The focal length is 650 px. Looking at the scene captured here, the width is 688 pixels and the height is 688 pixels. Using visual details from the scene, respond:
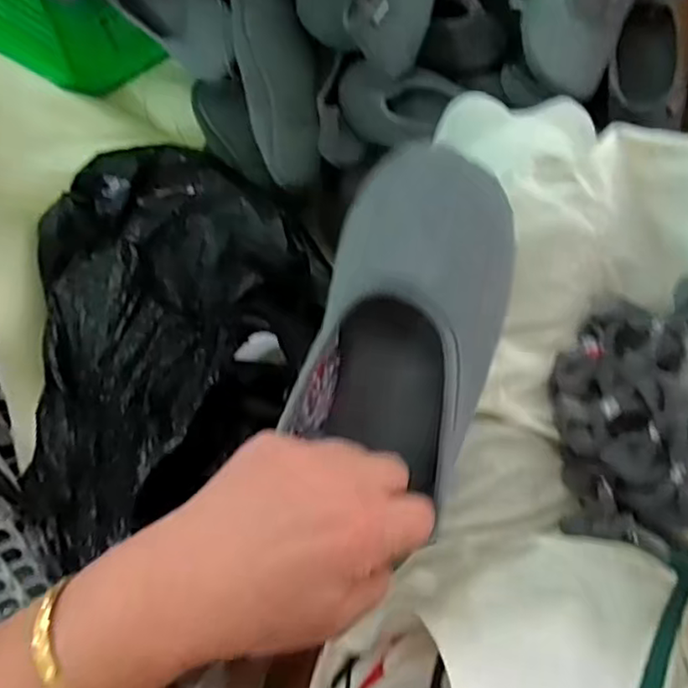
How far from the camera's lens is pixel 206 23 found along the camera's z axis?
825 mm

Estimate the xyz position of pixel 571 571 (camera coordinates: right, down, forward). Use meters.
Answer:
(0.128, 0.126, 0.354)

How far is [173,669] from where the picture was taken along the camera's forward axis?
0.897 ft

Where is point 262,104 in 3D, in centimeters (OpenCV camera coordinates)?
(-8.9, -27.5, 75.1)

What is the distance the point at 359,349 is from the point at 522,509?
161mm

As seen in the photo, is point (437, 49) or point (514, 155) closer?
point (514, 155)

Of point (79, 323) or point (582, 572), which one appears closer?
point (582, 572)

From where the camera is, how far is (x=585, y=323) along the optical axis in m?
0.424

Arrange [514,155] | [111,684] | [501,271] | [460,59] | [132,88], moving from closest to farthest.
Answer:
[111,684] < [501,271] < [514,155] < [460,59] < [132,88]

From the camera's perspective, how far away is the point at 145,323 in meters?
0.731

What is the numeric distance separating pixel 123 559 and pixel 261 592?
0.217 feet

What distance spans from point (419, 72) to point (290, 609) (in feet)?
1.997

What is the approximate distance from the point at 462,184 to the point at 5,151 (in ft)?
2.862

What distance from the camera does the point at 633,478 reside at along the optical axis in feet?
1.297

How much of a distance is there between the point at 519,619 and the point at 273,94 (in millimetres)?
626

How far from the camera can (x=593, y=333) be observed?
1.378 ft

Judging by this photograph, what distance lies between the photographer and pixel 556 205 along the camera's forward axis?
0.388 meters

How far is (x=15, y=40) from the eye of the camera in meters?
0.832

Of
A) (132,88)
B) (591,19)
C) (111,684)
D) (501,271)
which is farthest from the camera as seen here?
(132,88)

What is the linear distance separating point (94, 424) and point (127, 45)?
0.542m

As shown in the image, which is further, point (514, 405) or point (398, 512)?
point (514, 405)

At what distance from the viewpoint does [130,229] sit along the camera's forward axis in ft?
2.449

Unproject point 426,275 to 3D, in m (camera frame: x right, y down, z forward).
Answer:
(0.042, -0.034, 0.319)
